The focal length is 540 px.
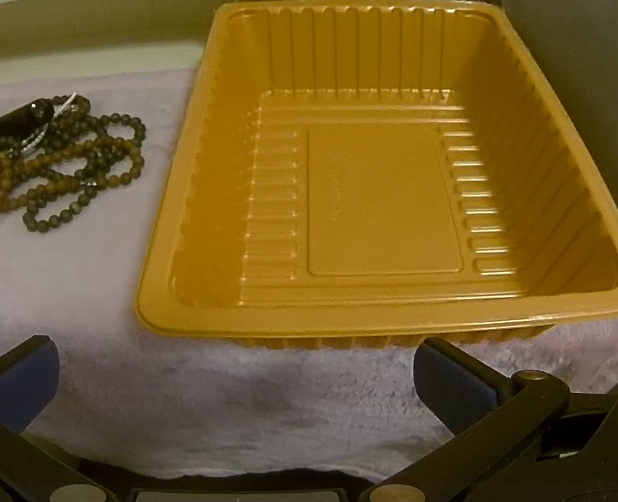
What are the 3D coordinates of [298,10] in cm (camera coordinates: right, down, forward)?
(-0.5, -17.0, 36.0)

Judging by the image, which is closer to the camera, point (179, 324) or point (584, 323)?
point (179, 324)

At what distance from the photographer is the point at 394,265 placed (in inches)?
11.67

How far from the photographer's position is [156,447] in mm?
315

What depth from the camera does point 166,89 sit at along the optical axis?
0.404 m

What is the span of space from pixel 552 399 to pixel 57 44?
1.794ft

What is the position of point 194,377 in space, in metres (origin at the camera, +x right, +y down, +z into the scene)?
(-0.058, 0.066, 0.272)

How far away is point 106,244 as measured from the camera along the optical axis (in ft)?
1.000

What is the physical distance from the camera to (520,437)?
0.072 meters

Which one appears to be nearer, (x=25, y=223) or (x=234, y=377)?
(x=234, y=377)

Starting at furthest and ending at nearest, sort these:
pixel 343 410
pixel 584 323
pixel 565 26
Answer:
pixel 565 26 > pixel 343 410 > pixel 584 323

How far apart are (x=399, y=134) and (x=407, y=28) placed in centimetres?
8.1

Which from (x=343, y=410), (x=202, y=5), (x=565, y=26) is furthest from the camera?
(x=202, y=5)

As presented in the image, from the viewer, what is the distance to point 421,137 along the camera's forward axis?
0.363 meters

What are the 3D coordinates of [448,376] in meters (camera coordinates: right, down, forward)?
(0.030, 0.027, 0.112)

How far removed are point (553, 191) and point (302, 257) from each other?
0.142m

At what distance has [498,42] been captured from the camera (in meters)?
0.339

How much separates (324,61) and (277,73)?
3.6 cm

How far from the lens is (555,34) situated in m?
0.320

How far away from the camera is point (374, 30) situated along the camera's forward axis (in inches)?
14.50

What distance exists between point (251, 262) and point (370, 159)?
111 millimetres

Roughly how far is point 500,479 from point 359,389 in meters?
0.212

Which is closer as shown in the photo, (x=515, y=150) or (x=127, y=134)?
(x=515, y=150)
